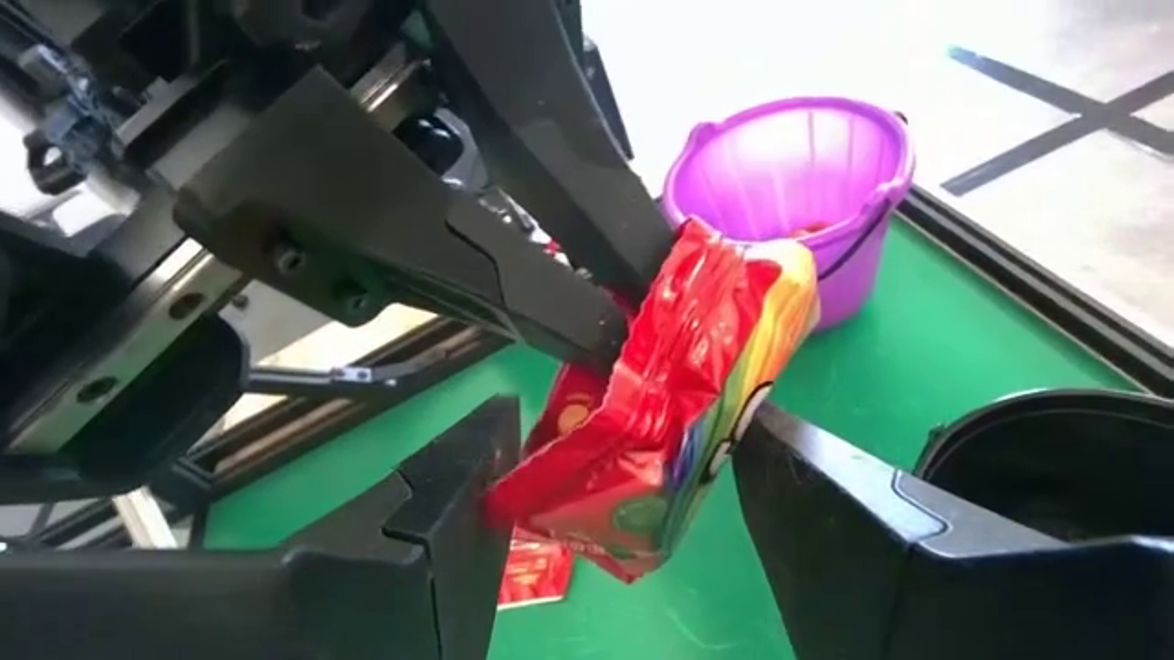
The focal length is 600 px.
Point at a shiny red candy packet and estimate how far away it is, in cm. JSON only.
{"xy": [637, 429], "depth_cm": 8.1}
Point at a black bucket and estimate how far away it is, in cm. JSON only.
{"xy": [1057, 457], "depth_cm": 29.4}
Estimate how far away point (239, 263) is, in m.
0.087
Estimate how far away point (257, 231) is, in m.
0.086
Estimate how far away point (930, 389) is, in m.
0.410
